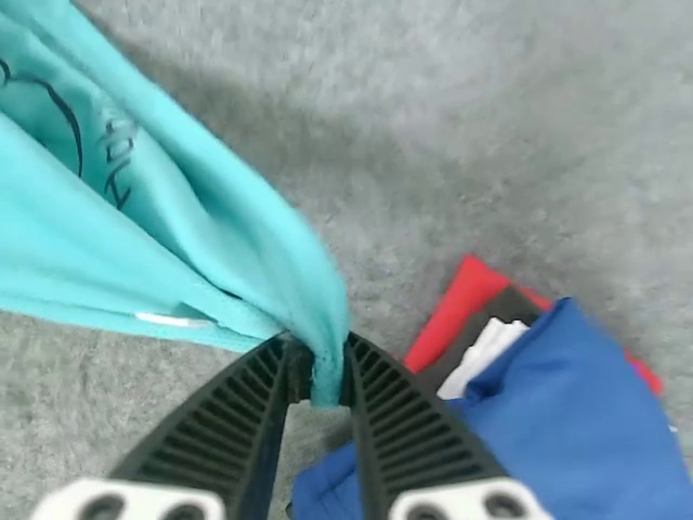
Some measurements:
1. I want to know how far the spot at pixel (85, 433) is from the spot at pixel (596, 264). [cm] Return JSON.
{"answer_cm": 30.2}
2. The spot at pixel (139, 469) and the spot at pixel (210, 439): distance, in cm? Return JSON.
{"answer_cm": 1.3}
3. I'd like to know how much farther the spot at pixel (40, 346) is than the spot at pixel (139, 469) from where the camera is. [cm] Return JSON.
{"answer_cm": 16.5}
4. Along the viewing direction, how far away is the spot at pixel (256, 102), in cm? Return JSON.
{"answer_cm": 25.5}
